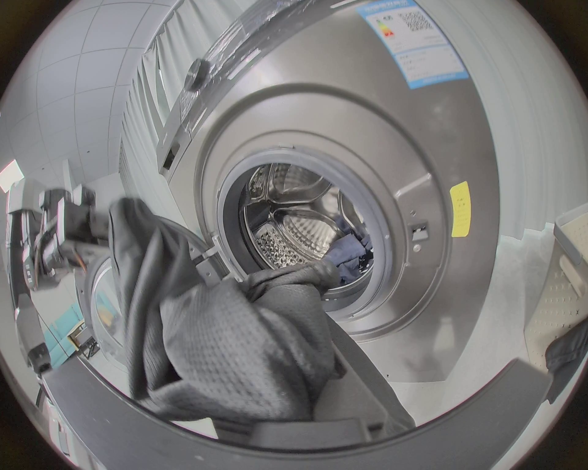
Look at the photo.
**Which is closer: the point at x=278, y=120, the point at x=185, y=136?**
point at x=278, y=120

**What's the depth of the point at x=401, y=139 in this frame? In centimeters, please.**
11.2

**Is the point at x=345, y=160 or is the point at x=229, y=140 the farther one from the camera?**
point at x=229, y=140

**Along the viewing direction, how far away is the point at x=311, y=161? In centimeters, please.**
16.5

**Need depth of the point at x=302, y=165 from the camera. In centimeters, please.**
17.1

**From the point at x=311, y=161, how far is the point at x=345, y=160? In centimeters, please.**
3.6

